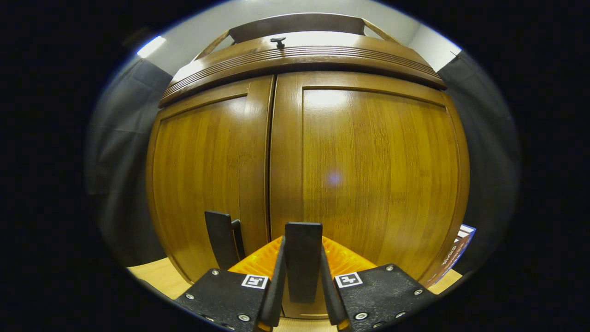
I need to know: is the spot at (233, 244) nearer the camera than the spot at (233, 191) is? Yes
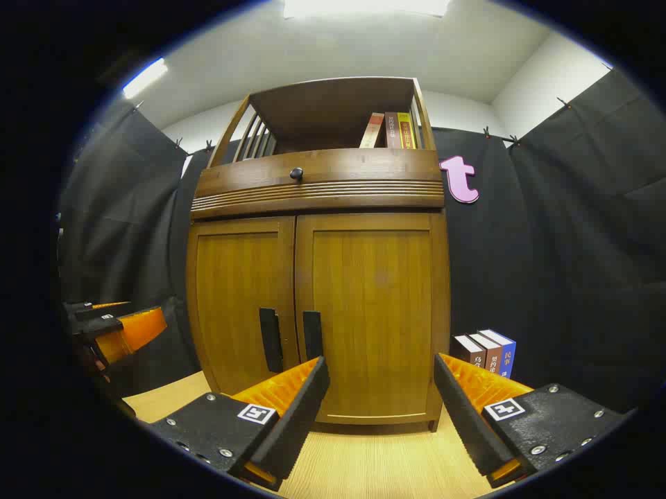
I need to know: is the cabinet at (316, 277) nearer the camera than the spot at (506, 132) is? Yes
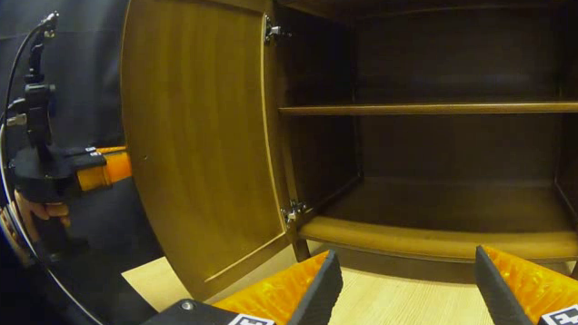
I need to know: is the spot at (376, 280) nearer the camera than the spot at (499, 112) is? No
